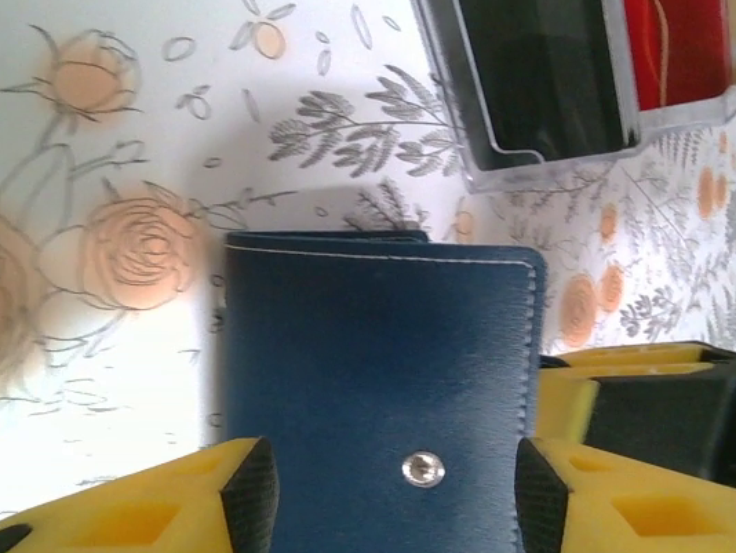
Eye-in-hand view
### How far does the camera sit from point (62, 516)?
around 2.6 in

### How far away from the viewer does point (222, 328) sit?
around 5.6 in

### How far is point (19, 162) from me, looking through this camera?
around 4.3 in

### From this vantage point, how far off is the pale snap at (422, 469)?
around 4.9 in

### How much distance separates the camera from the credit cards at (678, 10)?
around 6.5 in

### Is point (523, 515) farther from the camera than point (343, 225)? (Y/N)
N

